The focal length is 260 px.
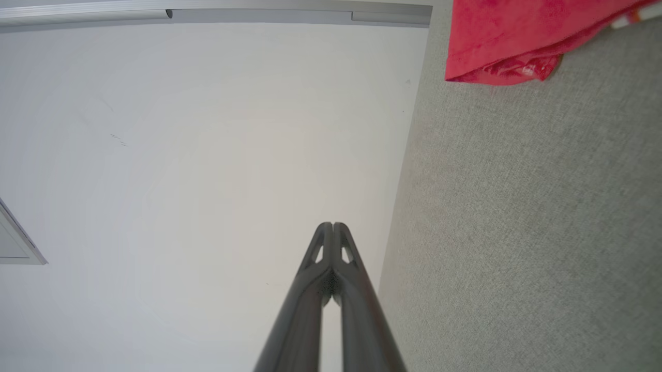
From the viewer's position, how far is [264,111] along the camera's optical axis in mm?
562

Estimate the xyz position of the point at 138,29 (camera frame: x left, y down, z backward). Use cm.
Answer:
(36.5, -30.1, -47.3)

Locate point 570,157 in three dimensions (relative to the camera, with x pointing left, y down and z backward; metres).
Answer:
(-0.127, -0.015, -0.130)

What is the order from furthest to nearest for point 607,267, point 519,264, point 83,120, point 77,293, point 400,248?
point 77,293
point 83,120
point 400,248
point 519,264
point 607,267

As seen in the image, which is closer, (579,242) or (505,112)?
(579,242)

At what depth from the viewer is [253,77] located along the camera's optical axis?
53.2 cm

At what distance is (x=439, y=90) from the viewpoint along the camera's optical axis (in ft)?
0.916

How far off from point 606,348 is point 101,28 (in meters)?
0.770

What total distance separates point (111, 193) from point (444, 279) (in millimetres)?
740

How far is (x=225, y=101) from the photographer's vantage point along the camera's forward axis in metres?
0.546

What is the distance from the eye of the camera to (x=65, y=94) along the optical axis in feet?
1.666

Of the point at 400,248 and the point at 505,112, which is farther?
the point at 400,248

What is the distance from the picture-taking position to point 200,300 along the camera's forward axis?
0.775 metres

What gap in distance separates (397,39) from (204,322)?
967mm

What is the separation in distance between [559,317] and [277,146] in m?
0.549

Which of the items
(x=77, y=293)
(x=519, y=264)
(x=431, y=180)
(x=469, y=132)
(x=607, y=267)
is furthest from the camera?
(x=77, y=293)

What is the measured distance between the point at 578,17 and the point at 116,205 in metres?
0.830

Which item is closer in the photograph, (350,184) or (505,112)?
(505,112)

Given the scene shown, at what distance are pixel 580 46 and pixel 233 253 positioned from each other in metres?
0.754

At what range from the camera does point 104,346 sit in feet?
2.686

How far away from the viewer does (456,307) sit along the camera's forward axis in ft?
0.768

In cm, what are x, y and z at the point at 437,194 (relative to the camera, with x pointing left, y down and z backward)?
(-11.5, 0.9, -27.1)

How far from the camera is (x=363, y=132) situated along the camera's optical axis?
0.599m
